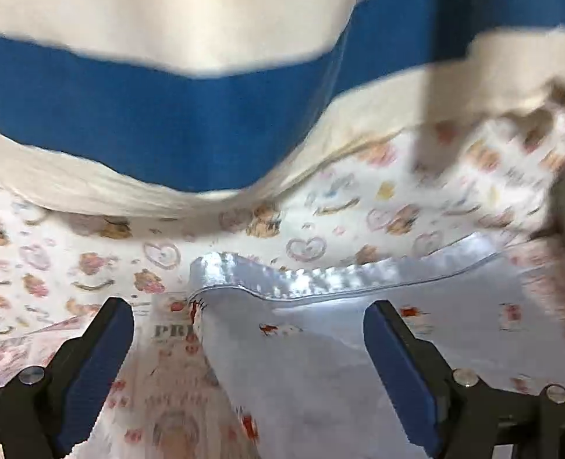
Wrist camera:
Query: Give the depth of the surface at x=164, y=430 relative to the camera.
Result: 18.5 cm
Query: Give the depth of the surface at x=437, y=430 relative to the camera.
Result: 6.4 cm
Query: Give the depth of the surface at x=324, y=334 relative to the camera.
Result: 25.3 cm
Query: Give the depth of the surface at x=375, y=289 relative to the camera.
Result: 29.9 cm
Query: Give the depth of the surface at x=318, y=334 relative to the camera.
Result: 25.3 cm
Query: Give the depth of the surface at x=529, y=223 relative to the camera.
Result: 37.6 cm
